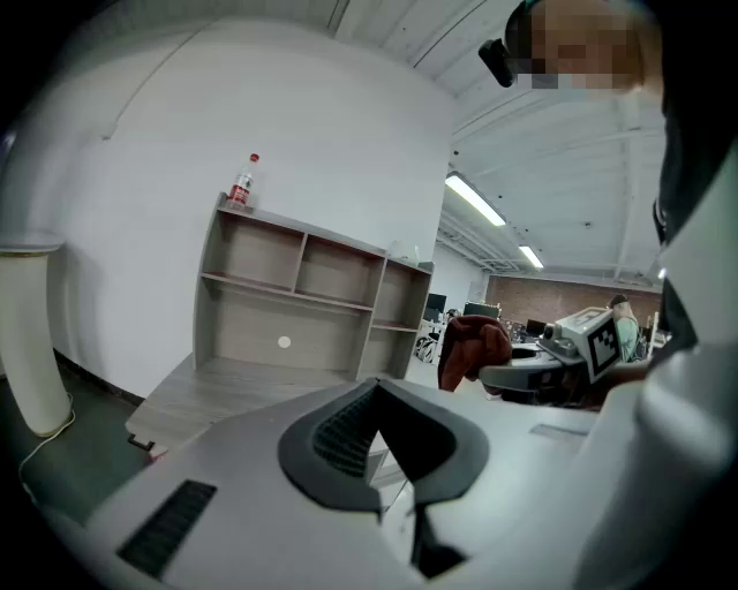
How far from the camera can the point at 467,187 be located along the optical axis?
1.55 metres

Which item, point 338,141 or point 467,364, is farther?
point 338,141

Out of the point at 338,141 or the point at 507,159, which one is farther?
the point at 507,159

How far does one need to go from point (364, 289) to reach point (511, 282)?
4813 mm

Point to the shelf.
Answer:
(303, 301)

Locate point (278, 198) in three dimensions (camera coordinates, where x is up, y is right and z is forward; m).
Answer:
(0.384, -0.373, 0.601)

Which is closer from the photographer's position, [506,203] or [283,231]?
[283,231]

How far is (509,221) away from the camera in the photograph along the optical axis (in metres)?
2.53

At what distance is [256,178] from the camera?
1.797ft

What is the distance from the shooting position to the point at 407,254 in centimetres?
73.3

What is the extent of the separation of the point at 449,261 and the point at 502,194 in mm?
1934

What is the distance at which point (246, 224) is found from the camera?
0.56 meters

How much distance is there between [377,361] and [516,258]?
4.53 meters

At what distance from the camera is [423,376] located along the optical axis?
7.326 ft

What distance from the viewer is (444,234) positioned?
3541 mm

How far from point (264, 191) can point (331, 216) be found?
0.965ft

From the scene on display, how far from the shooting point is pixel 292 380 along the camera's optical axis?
0.61 m

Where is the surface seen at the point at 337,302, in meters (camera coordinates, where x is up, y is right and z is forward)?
(-0.032, -0.125, 0.633)
